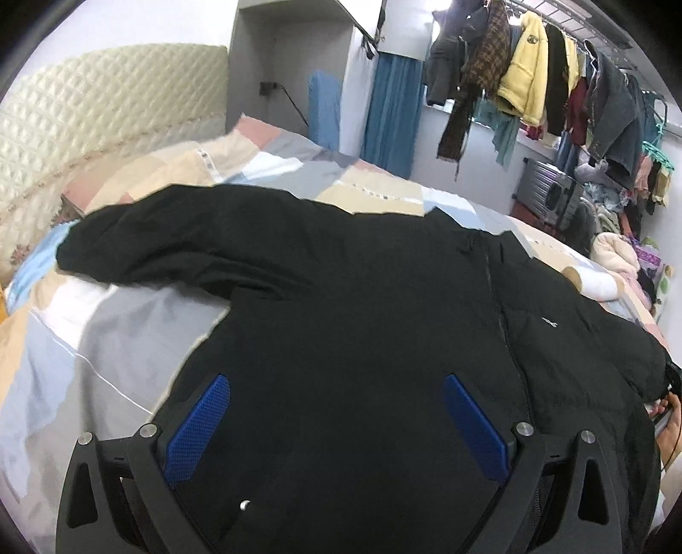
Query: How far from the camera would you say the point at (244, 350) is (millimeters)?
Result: Somewhere near 200 mm.
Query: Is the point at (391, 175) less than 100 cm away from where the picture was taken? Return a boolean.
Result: true
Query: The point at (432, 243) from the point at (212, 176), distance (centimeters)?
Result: Just about 54.3 cm.
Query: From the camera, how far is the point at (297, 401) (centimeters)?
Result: It's about 17.9 cm away.
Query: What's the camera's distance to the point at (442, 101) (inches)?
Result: I'd say 44.2 in.
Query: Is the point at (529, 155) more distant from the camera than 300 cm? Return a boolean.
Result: false
